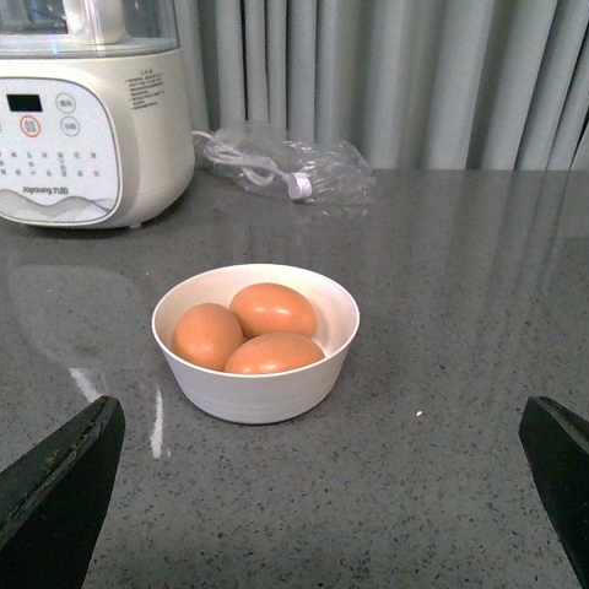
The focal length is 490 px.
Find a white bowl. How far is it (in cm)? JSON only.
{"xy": [232, 398], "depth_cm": 24.3}
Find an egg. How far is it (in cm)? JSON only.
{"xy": [207, 331], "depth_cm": 27.1}
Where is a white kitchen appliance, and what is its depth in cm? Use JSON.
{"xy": [71, 103], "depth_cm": 39.8}
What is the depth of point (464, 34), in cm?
61.2
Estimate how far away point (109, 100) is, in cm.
40.3
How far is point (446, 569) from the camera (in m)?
0.195
